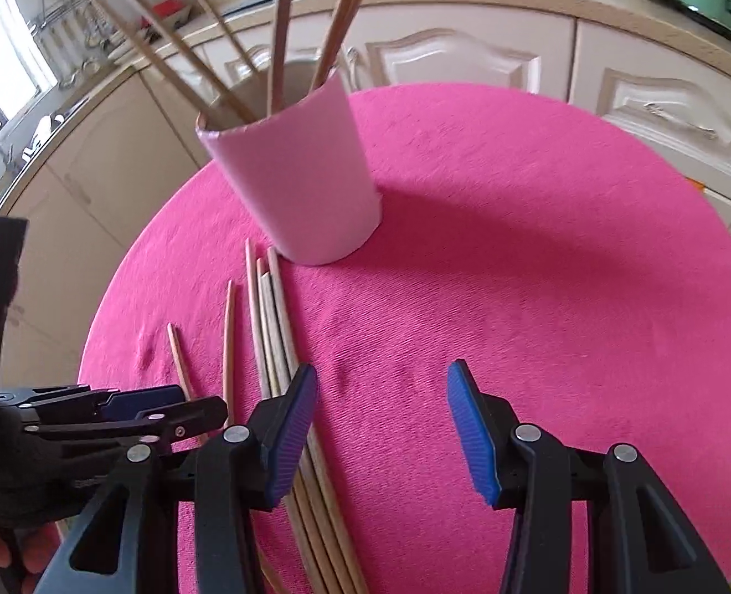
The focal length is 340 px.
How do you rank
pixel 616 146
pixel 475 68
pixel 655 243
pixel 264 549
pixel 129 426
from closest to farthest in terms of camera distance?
pixel 129 426 < pixel 264 549 < pixel 655 243 < pixel 616 146 < pixel 475 68

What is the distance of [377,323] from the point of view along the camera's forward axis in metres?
0.19

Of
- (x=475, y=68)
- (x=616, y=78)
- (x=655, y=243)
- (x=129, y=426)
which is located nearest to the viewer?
(x=129, y=426)

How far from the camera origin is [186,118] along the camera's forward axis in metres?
0.92

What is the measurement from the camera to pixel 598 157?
210 mm

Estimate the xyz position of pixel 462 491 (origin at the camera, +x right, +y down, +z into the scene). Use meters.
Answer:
(0.043, 0.090, 0.135)

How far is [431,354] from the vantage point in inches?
6.79

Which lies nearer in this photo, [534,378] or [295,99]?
[534,378]

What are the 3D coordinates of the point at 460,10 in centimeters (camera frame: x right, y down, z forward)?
(13.3, -41.8, 35.3)

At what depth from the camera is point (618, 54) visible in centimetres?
28.2

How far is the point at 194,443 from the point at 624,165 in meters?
0.37

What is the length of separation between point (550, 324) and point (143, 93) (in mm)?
1273

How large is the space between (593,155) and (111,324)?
43.7cm

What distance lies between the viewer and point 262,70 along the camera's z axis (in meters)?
0.17

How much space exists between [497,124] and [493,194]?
0.09 metres

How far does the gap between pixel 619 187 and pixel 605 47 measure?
312mm

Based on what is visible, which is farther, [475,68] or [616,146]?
[475,68]

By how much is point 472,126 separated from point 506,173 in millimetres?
67

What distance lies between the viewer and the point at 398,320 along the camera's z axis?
0.19m

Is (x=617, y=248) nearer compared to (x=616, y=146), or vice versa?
(x=617, y=248)

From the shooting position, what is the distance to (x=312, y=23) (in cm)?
47.3

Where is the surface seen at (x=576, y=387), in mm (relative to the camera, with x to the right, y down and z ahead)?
(105, 47, 144)

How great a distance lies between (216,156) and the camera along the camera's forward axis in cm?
15.0
